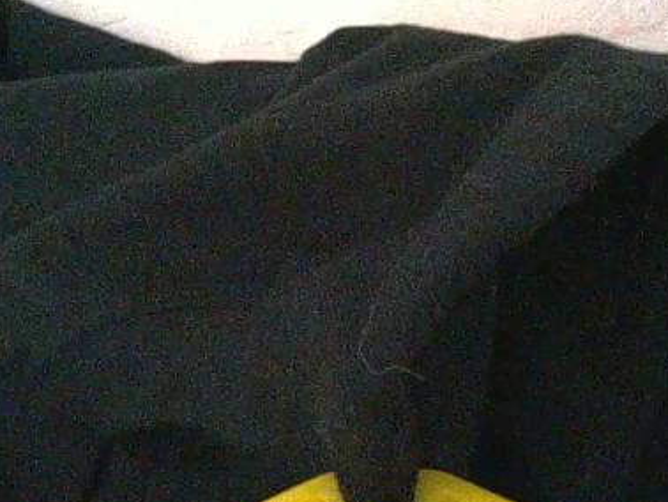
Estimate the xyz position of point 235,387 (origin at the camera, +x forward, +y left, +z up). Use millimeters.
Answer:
(167, 23, -33)

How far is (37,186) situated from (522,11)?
14.0cm

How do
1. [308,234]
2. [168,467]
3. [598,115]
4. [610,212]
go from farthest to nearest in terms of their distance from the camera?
1. [168,467]
2. [308,234]
3. [610,212]
4. [598,115]

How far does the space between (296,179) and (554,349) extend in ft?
0.21

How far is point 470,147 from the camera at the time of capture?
0.14 metres

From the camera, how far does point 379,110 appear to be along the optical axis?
0.475ft

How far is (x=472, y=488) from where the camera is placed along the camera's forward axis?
8.3 cm

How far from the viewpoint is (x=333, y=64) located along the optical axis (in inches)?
6.45

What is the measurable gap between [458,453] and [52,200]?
0.13 meters

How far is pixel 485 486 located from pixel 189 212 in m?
0.09

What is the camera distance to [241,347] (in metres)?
0.17

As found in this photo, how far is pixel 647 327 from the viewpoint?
4.75 inches

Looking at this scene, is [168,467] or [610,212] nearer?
[610,212]

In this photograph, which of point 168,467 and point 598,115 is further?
point 168,467

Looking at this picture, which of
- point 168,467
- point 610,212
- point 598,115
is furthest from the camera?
point 168,467

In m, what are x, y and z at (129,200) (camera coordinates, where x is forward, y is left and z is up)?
(0.168, 0.048, 0.012)

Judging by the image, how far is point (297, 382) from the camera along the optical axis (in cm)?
15.7

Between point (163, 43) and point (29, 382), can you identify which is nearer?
point (29, 382)

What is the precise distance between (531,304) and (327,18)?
0.312 ft

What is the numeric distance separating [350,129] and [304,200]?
0.062ft

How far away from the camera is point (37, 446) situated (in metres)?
0.19

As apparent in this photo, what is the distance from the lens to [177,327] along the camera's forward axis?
173 mm

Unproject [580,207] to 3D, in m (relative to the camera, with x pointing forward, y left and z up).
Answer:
(0.129, -0.047, 0.008)
